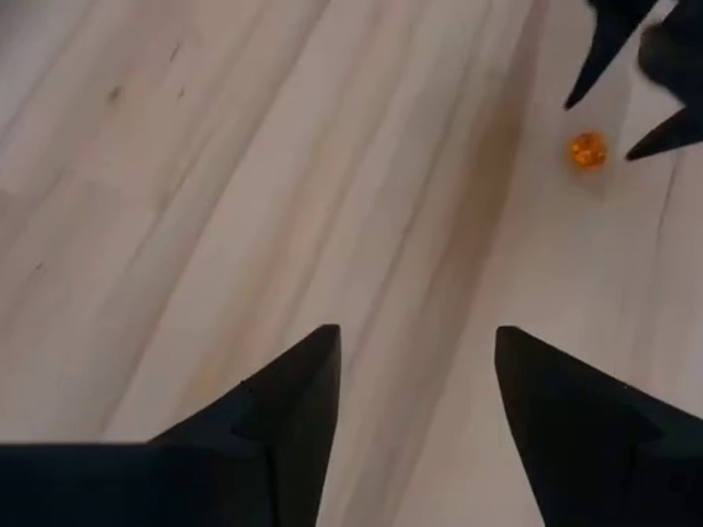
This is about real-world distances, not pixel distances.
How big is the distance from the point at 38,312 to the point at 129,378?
47 mm

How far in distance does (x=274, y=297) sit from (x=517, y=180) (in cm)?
16.1

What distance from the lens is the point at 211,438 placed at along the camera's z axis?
5.9cm

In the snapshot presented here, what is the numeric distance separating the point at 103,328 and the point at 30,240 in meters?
0.05

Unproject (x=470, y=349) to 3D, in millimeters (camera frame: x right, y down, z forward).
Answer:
(65, 47, 255)

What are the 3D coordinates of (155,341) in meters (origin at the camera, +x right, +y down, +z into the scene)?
(-0.088, 0.036, 0.220)

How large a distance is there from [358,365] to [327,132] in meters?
0.12

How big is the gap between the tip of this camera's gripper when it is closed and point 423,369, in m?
0.14

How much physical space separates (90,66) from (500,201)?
225 millimetres

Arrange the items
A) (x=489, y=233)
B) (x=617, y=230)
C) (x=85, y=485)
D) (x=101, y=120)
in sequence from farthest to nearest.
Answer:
(x=617, y=230)
(x=489, y=233)
(x=101, y=120)
(x=85, y=485)

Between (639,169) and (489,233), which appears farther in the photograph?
(639,169)

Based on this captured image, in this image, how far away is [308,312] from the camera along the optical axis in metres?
0.24

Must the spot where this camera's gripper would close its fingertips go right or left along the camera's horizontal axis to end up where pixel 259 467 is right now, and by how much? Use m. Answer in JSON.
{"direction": "left", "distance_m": 0.028}

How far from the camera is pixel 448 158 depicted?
274 millimetres

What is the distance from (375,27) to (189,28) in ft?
0.34

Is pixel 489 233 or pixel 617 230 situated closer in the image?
pixel 489 233

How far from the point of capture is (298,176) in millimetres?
251

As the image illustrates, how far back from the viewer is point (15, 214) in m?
0.22

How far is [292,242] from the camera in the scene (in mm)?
243

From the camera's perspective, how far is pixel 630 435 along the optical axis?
5.8 centimetres

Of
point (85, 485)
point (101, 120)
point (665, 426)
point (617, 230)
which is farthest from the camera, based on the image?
point (617, 230)

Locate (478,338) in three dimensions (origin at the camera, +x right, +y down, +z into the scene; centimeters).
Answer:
(7.0, 4.2, 25.8)

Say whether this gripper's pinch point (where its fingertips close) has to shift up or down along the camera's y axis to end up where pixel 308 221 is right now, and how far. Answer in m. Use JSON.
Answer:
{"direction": "up", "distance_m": 0.042}

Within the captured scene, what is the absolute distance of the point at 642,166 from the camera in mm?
309

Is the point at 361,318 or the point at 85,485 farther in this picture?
the point at 361,318

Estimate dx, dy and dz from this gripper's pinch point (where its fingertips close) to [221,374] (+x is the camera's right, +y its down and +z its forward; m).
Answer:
(-0.078, 0.031, 0.116)

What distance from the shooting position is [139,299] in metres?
0.22
